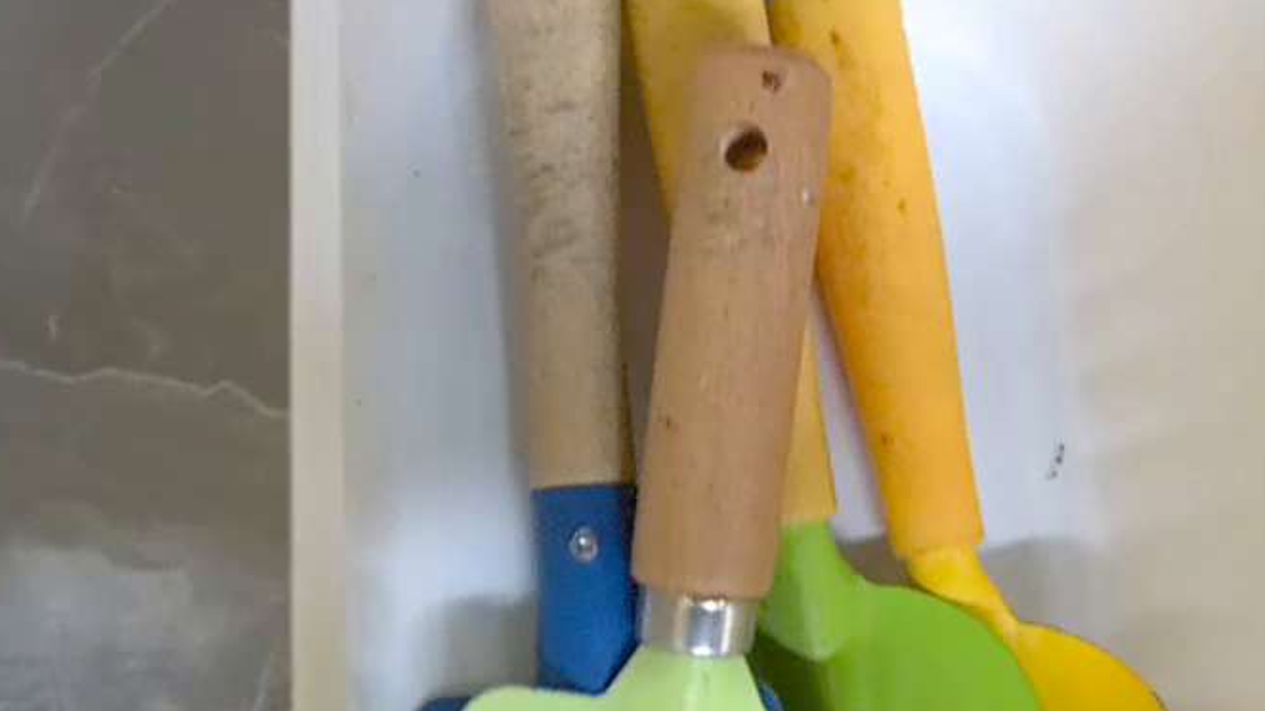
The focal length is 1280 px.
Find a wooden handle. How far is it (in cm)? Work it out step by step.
Position in the image: (757, 98)
Edge pixels: (662, 316), (802, 331)
Span in the image = √((802 - 662)² + (331 - 316)²) = 141 px
True span ≈ 2.2 cm
Distance = focal length · true span / span in the image = 1280 · 2.2 / 141 = 20.0 cm
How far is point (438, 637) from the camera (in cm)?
21.2
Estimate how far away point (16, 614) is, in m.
0.194
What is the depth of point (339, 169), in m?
0.156
